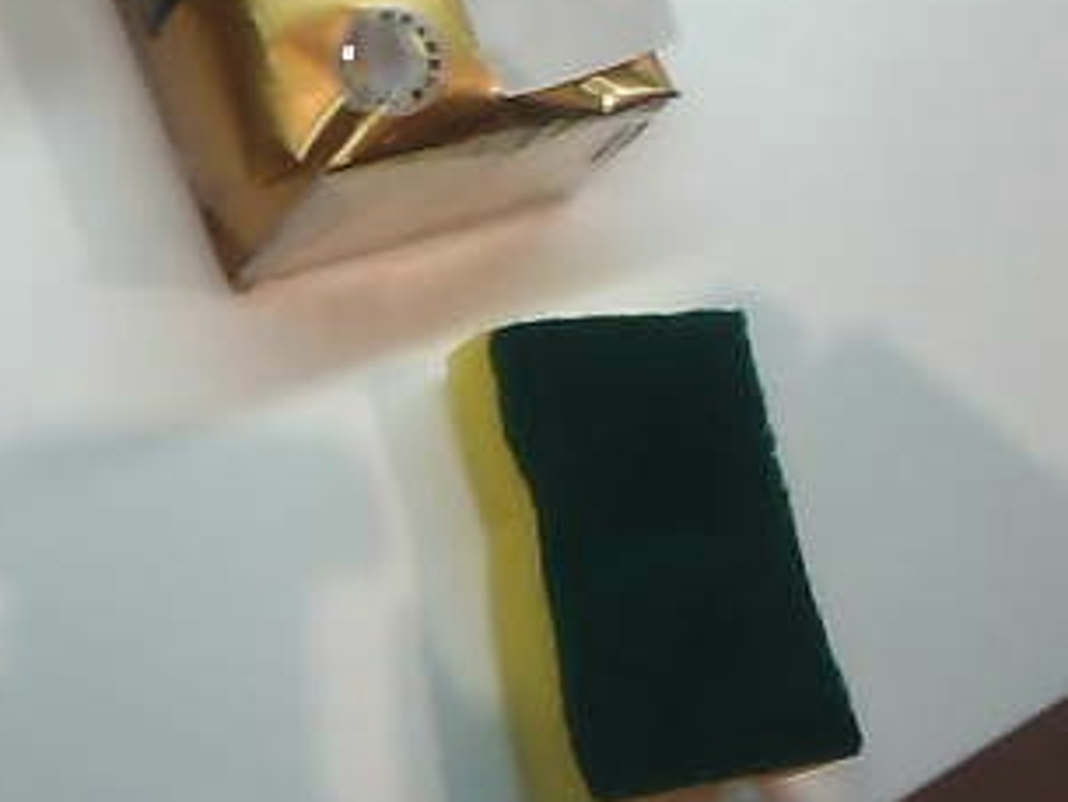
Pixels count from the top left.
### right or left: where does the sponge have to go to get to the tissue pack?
left

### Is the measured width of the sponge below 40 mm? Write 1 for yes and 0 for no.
0

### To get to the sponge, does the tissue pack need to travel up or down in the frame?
down

